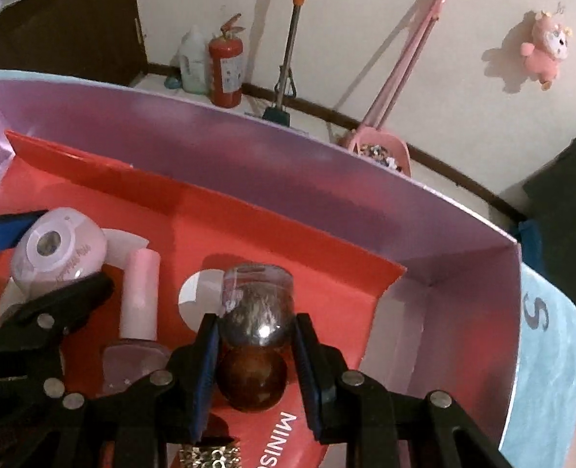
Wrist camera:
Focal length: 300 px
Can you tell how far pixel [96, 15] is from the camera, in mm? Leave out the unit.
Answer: 682
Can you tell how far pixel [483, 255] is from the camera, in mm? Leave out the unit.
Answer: 109
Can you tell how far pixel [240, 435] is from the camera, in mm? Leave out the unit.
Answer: 110
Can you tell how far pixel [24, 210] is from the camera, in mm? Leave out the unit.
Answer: 131
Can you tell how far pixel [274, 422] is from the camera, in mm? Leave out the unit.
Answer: 114
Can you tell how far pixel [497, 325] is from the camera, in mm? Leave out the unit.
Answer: 93
